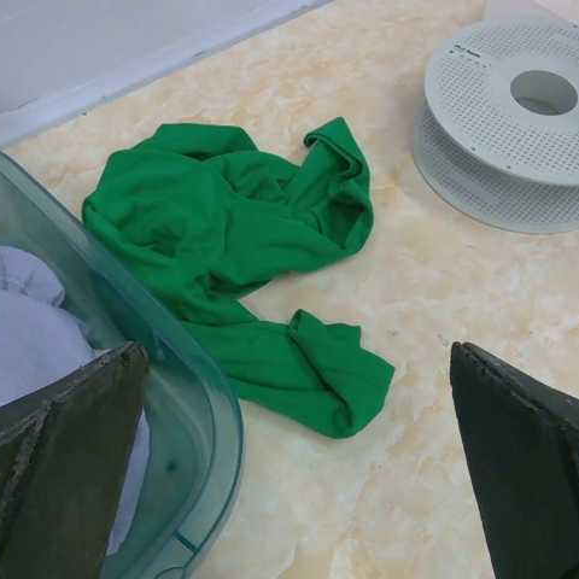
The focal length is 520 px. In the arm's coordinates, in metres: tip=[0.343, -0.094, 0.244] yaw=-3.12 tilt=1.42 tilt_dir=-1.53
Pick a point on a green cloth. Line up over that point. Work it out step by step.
Green cloth: at (215, 216)
Going straight down, the gripper lands at: (322, 498)
Gap right in the image ≈ -0.074 m
Gap up in the image ≈ 0.187 m
Image right, in the arm's axes = (cos(yaw), sin(yaw)) = (cos(-3.12), sin(-3.12)) = (-1.000, -0.022)
Image up, in the arm's axes = (-sin(yaw), cos(yaw)) = (0.022, -1.000)
Move = gap right × image right + gap up × image up = -0.074 × (-1.000, -0.022) + 0.187 × (0.022, -1.000) = (0.078, -0.185) m
New position = tip + move = (0.343, -0.094) + (0.078, -0.185) = (0.421, -0.279) m
Length of the move = √(0.078² + (-0.185)²) = 0.201 m
Lined up to begin with (within 0.02 m)? 0.201 ≥ 0.02, so no
